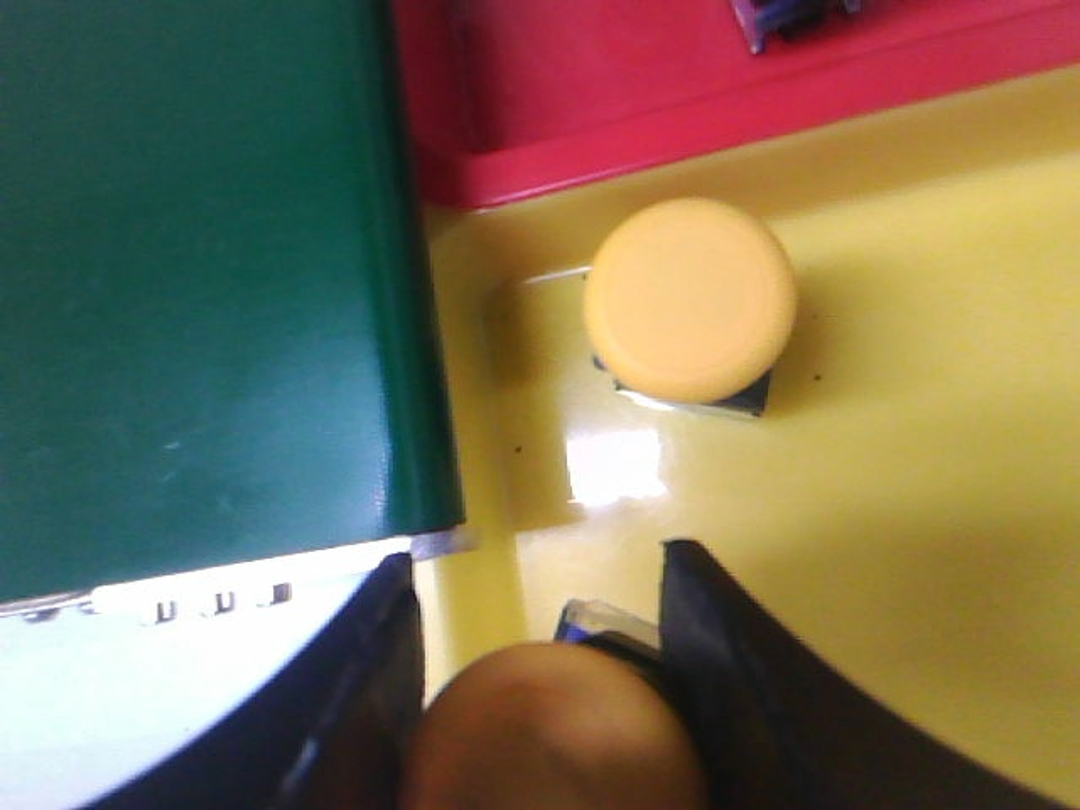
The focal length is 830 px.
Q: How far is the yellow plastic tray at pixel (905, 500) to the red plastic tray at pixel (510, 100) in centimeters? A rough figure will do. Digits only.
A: 16
